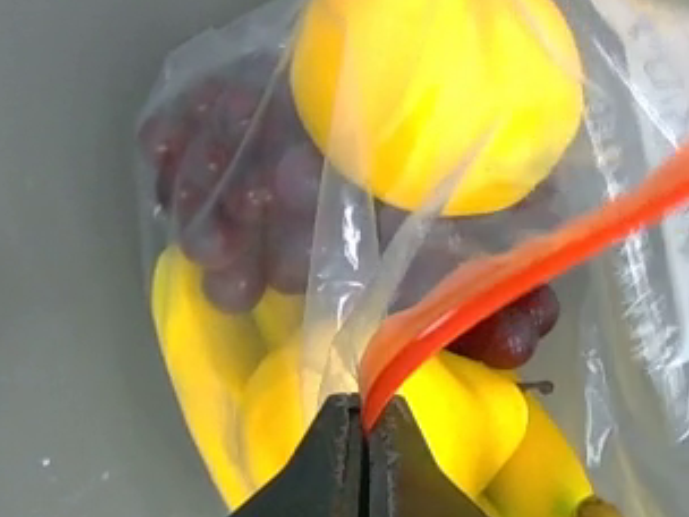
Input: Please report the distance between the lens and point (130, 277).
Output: 12.8 inches
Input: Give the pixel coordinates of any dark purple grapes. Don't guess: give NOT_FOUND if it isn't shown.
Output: (239, 191)
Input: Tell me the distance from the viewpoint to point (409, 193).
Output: 8.6 inches
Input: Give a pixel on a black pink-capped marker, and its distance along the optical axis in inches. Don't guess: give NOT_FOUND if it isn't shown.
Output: NOT_FOUND
